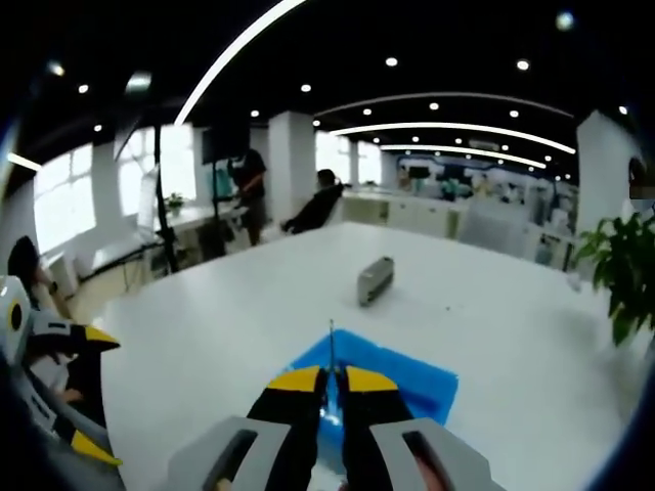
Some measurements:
(1) The spot at [277, 166] or the seated person seen at [318, 208], farther from camera?
(A) the spot at [277, 166] (B) the seated person seen at [318, 208]
Solution: (A) the spot at [277, 166]
(2) the standing person seen at [248, 175] further from lens than the spot at [158, 318]
(A) No (B) Yes
Solution: (B) Yes
(3) Can you see whether the spot at [260, 321] or the spot at [273, 134] is farther from the camera?
(A) the spot at [260, 321] (B) the spot at [273, 134]
Solution: (B) the spot at [273, 134]
(4) Of the spot at [271, 244] and the spot at [444, 191], which one is farther from the camera?
(A) the spot at [271, 244] (B) the spot at [444, 191]
Solution: (B) the spot at [444, 191]
